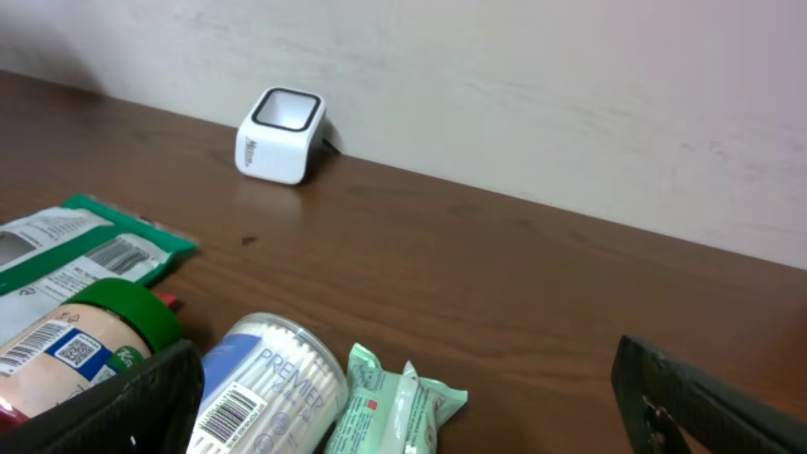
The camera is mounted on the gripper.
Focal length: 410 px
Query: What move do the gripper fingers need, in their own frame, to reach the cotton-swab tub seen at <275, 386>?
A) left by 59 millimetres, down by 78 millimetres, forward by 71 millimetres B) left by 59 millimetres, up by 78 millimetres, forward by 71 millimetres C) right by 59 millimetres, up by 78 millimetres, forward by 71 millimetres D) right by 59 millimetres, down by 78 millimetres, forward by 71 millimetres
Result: A
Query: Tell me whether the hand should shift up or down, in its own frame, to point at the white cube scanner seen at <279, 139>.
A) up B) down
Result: B
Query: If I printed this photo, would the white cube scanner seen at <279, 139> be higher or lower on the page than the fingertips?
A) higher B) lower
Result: A
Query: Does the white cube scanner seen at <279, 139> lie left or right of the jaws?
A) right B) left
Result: B
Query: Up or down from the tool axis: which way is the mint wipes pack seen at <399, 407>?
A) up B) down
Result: B
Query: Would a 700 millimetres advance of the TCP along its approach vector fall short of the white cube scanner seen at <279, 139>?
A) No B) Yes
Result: A
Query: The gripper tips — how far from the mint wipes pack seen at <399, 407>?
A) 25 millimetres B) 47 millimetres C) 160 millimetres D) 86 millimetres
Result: C
